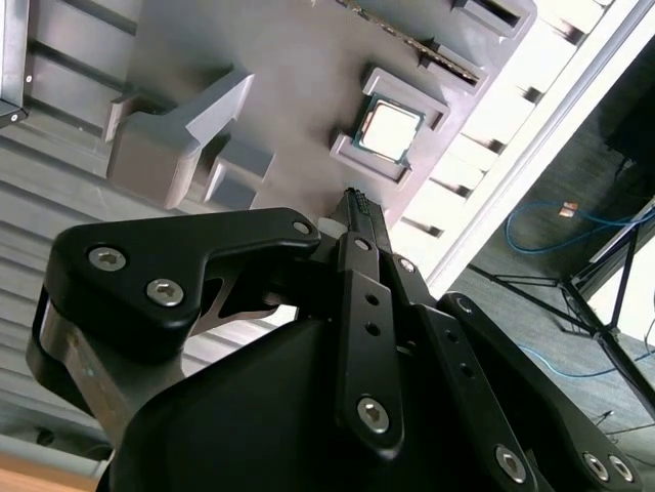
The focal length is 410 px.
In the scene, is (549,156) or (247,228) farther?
(549,156)

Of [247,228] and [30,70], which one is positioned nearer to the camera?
[247,228]

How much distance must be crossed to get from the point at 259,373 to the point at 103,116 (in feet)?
0.947

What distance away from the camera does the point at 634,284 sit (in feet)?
4.040

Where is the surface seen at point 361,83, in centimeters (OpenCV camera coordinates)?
(2.3, -10.4, 26.6)

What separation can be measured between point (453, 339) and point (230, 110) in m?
0.210

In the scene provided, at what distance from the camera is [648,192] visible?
114.3 cm

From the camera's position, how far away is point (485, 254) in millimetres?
1353

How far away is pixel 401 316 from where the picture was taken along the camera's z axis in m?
0.109

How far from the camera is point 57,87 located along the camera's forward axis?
28.2 centimetres

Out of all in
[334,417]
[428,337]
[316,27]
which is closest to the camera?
[334,417]

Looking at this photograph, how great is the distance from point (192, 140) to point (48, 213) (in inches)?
10.00

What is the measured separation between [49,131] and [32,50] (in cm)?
5.5

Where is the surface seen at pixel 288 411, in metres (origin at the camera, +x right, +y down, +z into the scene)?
(-0.006, 0.028, 0.067)

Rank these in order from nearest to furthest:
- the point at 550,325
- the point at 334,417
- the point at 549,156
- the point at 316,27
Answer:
the point at 334,417 < the point at 316,27 < the point at 549,156 < the point at 550,325

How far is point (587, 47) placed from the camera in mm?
255

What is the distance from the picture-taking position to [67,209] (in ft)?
1.090

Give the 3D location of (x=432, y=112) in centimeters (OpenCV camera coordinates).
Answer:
(7.0, -8.5, 26.5)

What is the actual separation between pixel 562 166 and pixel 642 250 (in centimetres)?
33.5

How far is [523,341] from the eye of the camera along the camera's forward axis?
1.512 m

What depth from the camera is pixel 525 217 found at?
1.272 metres

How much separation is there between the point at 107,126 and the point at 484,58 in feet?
0.785

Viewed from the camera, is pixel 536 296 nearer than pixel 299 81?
No
